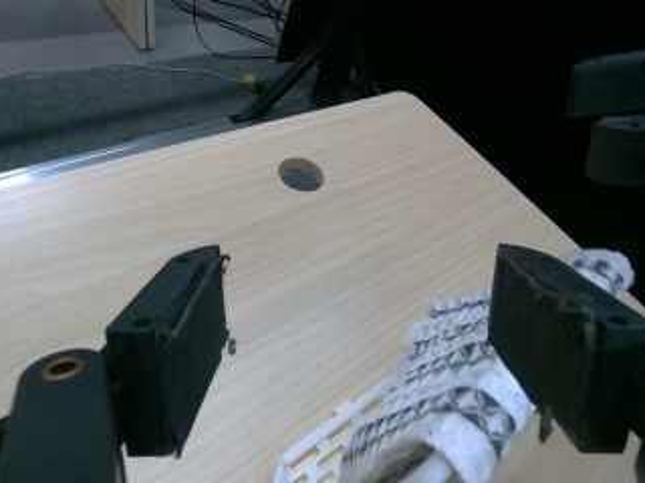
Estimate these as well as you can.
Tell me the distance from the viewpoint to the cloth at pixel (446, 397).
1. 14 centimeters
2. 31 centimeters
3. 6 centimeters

1.

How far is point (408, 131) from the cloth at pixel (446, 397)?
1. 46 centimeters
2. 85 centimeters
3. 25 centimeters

1.

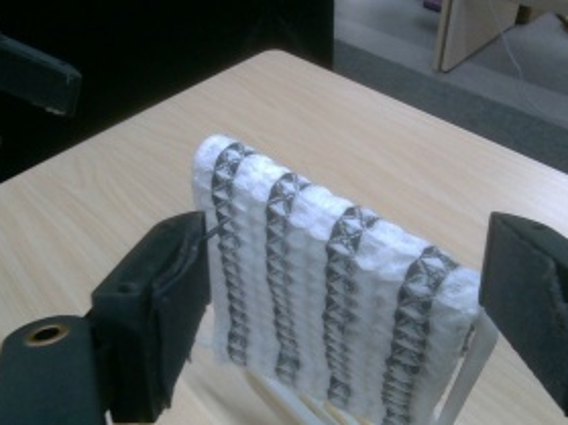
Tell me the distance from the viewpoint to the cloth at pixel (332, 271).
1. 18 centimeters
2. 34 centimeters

1.

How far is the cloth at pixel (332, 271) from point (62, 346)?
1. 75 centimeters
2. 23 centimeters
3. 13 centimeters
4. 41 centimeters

3.

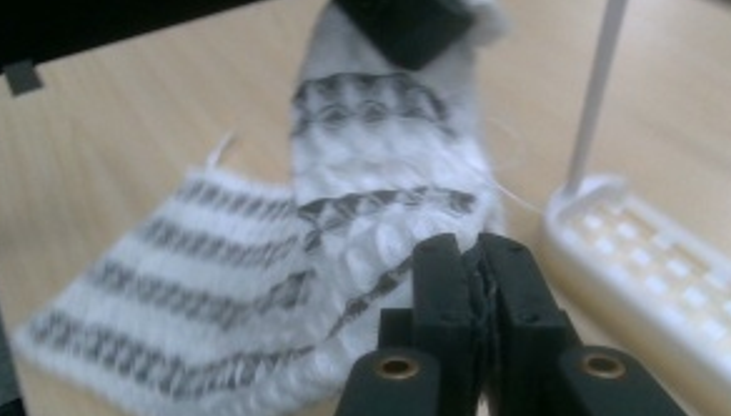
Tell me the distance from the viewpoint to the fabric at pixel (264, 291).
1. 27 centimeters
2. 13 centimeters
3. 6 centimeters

1.

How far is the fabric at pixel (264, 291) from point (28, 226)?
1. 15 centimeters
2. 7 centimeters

1.

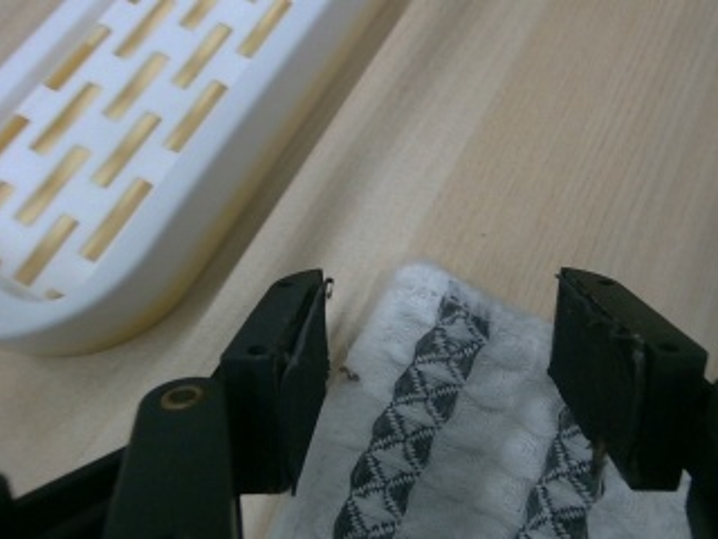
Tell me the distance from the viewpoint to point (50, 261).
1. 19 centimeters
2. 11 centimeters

2.

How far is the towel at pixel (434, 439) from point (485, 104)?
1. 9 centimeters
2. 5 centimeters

1.

